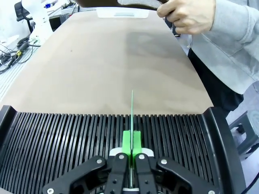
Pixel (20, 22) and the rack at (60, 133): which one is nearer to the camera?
The rack at (60, 133).
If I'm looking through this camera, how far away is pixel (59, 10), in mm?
1689 mm.
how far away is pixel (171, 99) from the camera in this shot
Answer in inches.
12.8 in.
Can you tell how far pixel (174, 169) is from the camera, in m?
0.086 m.
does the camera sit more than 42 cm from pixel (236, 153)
No.
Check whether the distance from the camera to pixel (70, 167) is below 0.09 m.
No.
